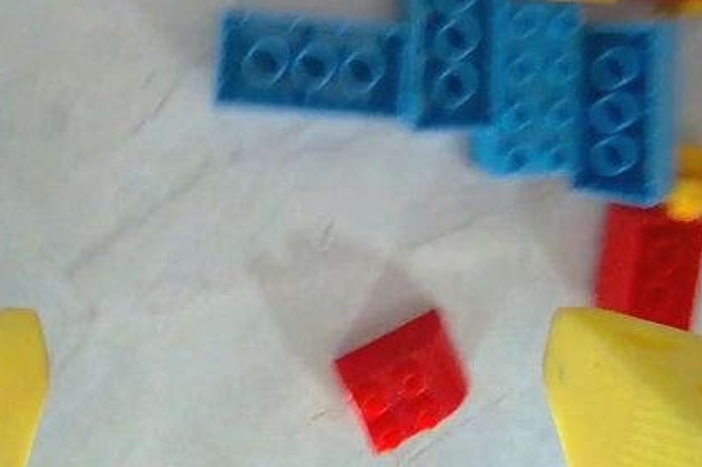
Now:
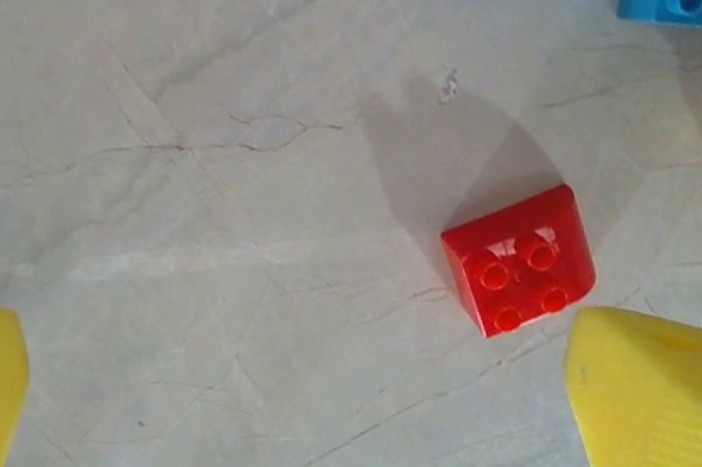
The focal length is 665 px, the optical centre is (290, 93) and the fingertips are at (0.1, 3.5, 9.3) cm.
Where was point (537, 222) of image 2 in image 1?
[412, 346]
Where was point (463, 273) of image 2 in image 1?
[353, 396]
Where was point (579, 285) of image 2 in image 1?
[453, 397]
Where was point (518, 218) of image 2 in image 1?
[397, 343]
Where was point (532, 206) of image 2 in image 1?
[407, 331]
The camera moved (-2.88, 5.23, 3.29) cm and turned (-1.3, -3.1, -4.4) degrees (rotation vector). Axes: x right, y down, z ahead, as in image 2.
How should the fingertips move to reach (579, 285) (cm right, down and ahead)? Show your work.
Same point in image 1: (453, 397)
Lens distortion: small
Corrected for the turn = (453, 397) rotated by (1.3, 3.1, 4.4) degrees = (466, 396)
Disparity in x = 466 - 579 = -113 px
Pixels from centre = 466 - 290 = 176 px
Depth = (focal length * move right - pixels from centre * move ahead) / disparity = (665 * (-2.88) - 176 * 3.29) / (-113) = (-1915.2 - 579.04) / (-113) = -2494.24 / (-113) = 22.1 cm
Right of the camera ≈ 9.7 cm
Down from the camera ≈ 6.5 cm
Offset = (right, down, depth) - fingertips = (9.7, 6.5, 22.1) - (0.1, 3.5, 9.3) = (9.6, 3.0, 12.8) cm
Is that point where the fingertips would close? no
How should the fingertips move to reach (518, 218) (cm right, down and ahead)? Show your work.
Same point in image 1: (397, 343)
Lens distortion: small
Corrected for the turn = (397, 343) rotated by (1.3, 3.1, 4.4) degrees = (414, 337)
Disparity in y = 337 - 218 = 119 px
Pixels from centre = 337 - 93 = 244 px
Depth = (focal length * move down - pixels from centre * move ahead) / disparity = (665 * 5.23 - 244 * 3.29) / 119 = (3477.95 - 802.76) / 119 = 2675.19 / 119 = 22.5 cm
Right of the camera = (x - centre x) * depth / focal length = (518 - 290) * 22.5 / 665 = 7.7 cm
Down from the camera = (y - centre y) * depth / focal length = (218 - 93) * 22.5 / 665 = 4.2 cm
Offset = (right, down, depth) - fingertips = (7.7, 4.2, 22.5) - (0.1, 3.5, 9.3) = (7.6, 0.7, 13.2) cm
Is that point where the fingertips would close? no
